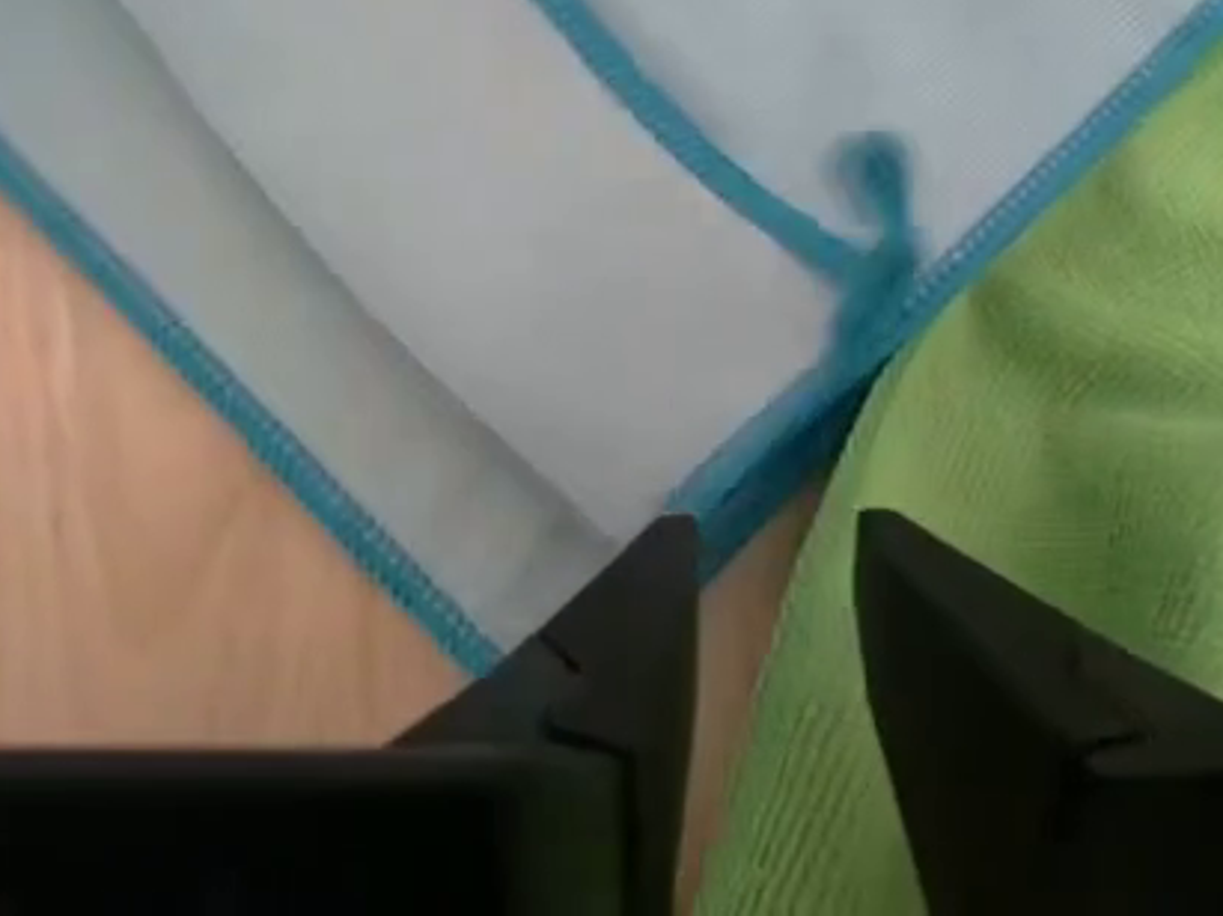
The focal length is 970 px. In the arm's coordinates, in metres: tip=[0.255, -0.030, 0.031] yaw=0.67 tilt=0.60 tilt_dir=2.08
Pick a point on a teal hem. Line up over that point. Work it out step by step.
Teal hem: at (361, 533)
Where the gripper would land: (719, 566)
Offset right in the picture: about -0.055 m
Offset up in the picture: about 0.004 m
Picture right, in the arm's axes = (cos(yaw), sin(yaw)) = (cos(0.67), sin(0.67)) = (0.784, 0.621)
Picture up, in the arm's axes = (-sin(yaw), cos(yaw)) = (-0.621, 0.784)
Move = offset right * picture right + offset up * picture up = -0.055 * (0.784, 0.621) + 0.004 * (-0.621, 0.784) = (-0.046, -0.031) m
New position = tip + move = (0.255, -0.030) + (-0.046, -0.031) = (0.209, -0.061) m
Distance to move = sqrt((-0.046)^2 + (-0.031)^2) = 0.055 m
Lined up before the move (within 0.02 m)? 0.055 >= 0.02, so no
